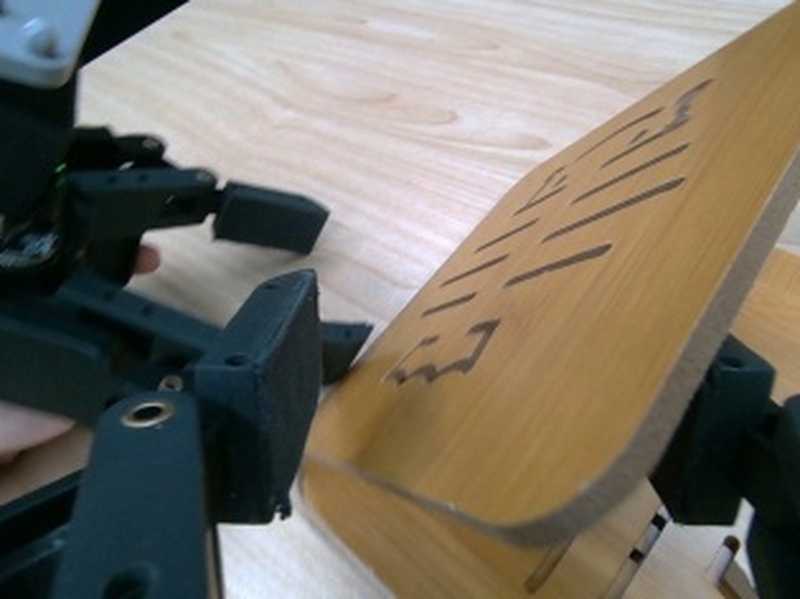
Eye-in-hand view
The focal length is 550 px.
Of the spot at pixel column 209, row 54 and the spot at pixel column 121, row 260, the spot at pixel column 121, row 260 is higher.
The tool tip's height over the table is 7 centimetres.
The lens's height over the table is 16 centimetres.
